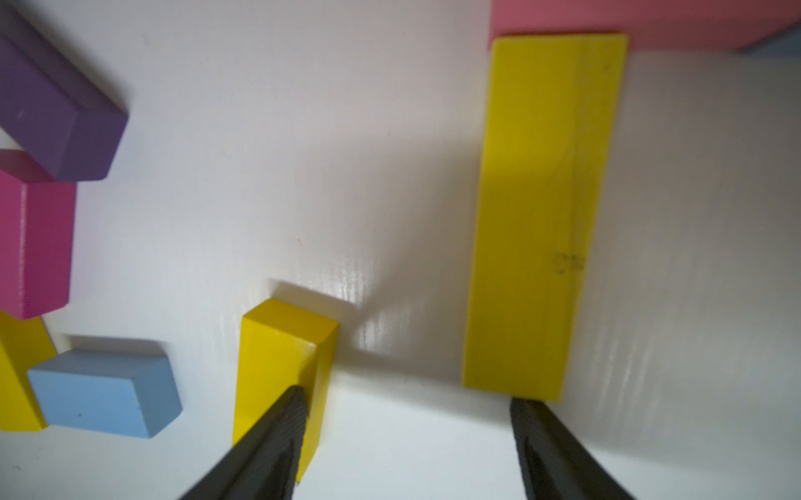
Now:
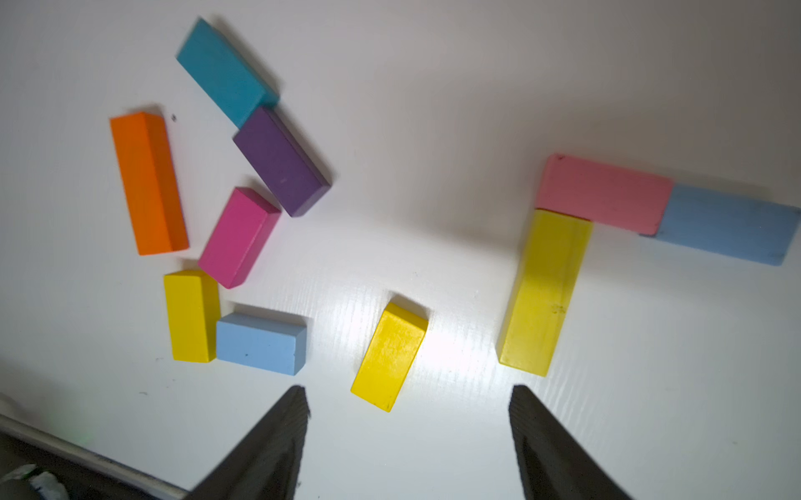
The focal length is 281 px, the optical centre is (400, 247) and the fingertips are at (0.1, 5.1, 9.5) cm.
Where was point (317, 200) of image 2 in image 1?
[118, 143]
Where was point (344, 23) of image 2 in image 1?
out of view
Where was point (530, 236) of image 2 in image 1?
[488, 107]
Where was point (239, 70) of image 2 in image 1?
out of view
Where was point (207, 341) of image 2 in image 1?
[28, 401]
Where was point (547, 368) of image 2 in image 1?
[559, 386]
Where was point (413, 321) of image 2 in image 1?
[297, 329]
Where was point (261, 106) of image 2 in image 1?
out of view
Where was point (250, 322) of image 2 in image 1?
[74, 364]
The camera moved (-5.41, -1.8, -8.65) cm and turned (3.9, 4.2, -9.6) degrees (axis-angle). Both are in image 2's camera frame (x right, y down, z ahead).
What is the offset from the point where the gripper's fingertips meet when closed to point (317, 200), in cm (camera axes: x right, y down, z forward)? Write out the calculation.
Match in image 1: (118, 143)
Lens distortion: small
Corrected for the turn = (118, 143) rotated by (-3.9, -4.2, 9.6) degrees = (104, 108)
Disparity in x = 104 - 317 = -213 px
Pixels from centre = 104 - 400 = -296 px
Depth = (focal length * move right - pixels from centre * move ahead) / disparity = (281 * (-5.41) - (-296) * (-8.65)) / (-213) = (-1520.21 - 2560.4) / (-213) = -4080.61 / (-213) = 19.2 cm
Right of the camera: about -5.7 cm
Down from the camera: about -3.0 cm
From the fingertips = (right, down, depth) - fingertips = (-5.7, -3.0, 19.2) - (0.1, 5.1, 9.5) = (-5.8, -8.1, 9.7) cm
Is that point where the fingertips would close? no
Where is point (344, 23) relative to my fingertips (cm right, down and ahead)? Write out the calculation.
Match in image 1: out of view, so can't triangulate
Depth by eye: about 17.6 cm
Right of the camera: about -3.5 cm
Down from the camera: about -13.1 cm
From the fingertips = (right, down, depth) - fingertips = (-3.5, -13.1, 17.6) - (0.1, 5.1, 9.5) = (-3.6, -18.2, 8.1) cm
Is that point where the fingertips would close? no
